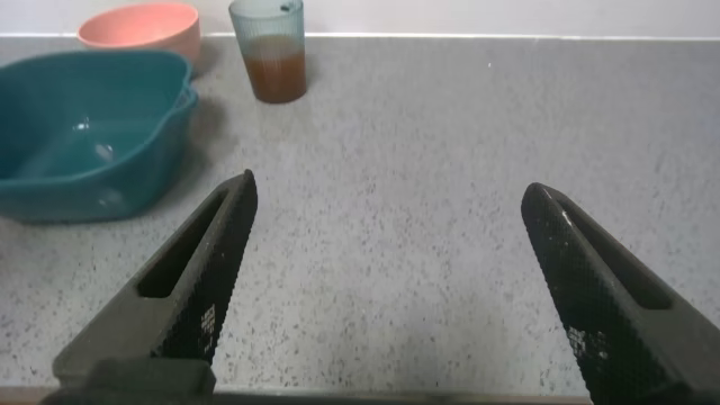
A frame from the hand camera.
Query: Nearer to camera: the point at 70,311, or the point at 683,113?
Result: the point at 70,311
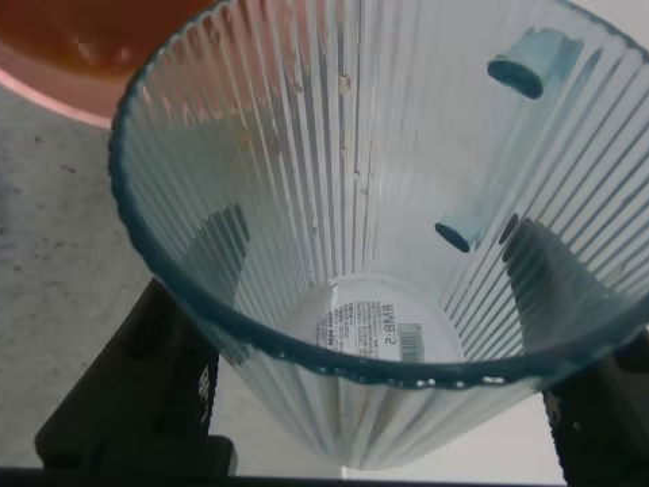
Query: Nearer to camera: the point at 11,207, or the point at 568,397?
Result: the point at 568,397
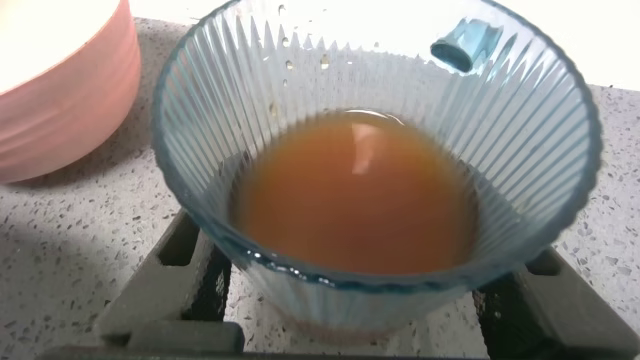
Query: Nearer to camera: the point at 115,261, or the point at 378,30?
Result: the point at 378,30
